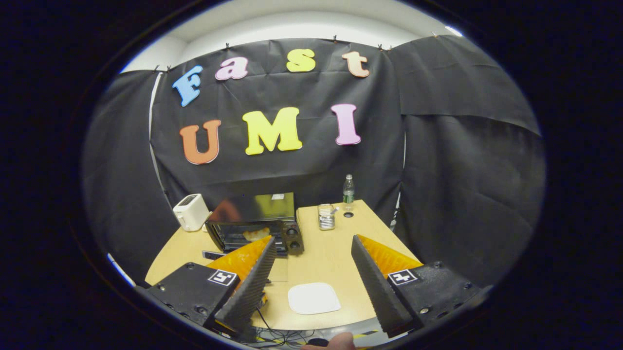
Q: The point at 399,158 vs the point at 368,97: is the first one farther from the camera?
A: Yep.
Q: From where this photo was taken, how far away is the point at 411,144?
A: 0.888m.
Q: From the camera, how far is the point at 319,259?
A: 0.501m.
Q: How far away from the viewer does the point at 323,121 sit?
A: 0.918m.
